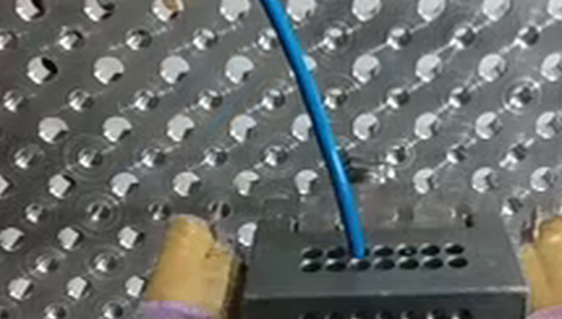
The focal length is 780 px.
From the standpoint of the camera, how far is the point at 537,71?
0.786 feet

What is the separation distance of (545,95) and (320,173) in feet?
0.25

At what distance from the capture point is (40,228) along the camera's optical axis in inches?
10.78

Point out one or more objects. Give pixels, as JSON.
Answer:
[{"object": "black connector", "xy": [385, 294]}, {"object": "blue cable", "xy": [267, 6]}]

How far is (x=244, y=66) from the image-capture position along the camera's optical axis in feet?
0.80

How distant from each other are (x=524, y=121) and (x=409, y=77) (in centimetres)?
4.1

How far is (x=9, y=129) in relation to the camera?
0.26m

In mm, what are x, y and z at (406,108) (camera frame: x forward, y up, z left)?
(247, 16, -40)

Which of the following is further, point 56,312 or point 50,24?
point 56,312

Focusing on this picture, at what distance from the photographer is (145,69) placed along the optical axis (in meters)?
0.25

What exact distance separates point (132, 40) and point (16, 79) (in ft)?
0.12

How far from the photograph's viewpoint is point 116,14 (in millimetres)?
240

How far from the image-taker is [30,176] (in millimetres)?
266

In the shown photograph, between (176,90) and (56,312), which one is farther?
(56,312)

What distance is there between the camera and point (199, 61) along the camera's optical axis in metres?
0.24

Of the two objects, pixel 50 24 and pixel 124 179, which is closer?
pixel 50 24

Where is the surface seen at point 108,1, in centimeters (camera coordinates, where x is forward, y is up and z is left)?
(23.9, 4.7, 5.1)

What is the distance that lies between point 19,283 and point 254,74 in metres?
0.11
